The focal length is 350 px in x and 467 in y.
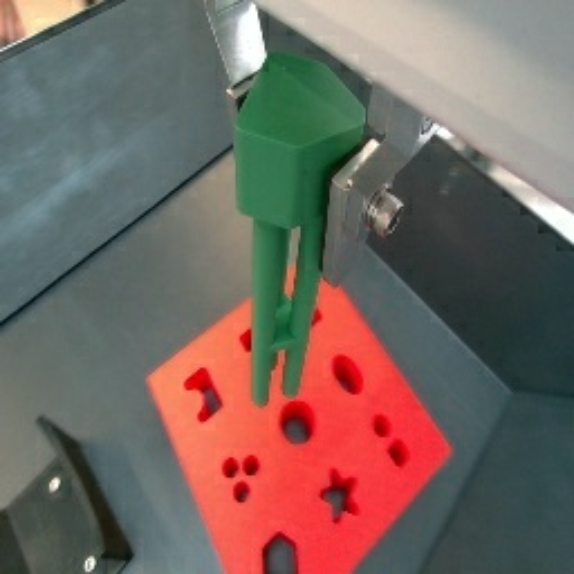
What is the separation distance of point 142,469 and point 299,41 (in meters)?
0.457

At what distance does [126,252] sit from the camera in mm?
500

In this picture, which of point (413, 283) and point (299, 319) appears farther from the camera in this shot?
point (413, 283)

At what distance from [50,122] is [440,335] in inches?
22.07

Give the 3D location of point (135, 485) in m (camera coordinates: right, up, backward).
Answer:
(-0.158, -0.163, -0.379)

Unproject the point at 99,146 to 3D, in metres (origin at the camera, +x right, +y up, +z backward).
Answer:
(-0.256, 0.149, -0.491)

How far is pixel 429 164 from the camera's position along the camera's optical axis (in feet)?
1.363

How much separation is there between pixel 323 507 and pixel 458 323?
26.0 centimetres

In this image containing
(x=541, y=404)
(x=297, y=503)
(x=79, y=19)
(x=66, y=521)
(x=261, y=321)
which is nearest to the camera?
(x=261, y=321)

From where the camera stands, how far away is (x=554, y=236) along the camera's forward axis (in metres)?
0.348

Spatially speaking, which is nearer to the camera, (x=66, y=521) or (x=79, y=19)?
(x=66, y=521)

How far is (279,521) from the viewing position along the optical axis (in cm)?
32.5

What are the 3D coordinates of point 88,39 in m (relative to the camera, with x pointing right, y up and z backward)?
(-0.265, 0.257, -0.479)

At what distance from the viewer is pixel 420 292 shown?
0.483m

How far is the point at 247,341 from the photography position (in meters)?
0.413

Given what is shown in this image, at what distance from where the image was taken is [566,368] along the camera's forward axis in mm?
381

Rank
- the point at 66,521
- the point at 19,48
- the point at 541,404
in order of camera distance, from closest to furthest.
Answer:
the point at 66,521 → the point at 541,404 → the point at 19,48

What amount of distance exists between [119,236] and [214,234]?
0.138m

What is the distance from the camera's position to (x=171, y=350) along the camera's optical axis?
1.453 feet

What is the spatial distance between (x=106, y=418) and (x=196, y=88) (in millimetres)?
390

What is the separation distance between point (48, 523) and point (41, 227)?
275mm

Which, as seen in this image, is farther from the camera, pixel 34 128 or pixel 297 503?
pixel 34 128

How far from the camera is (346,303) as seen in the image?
0.420m
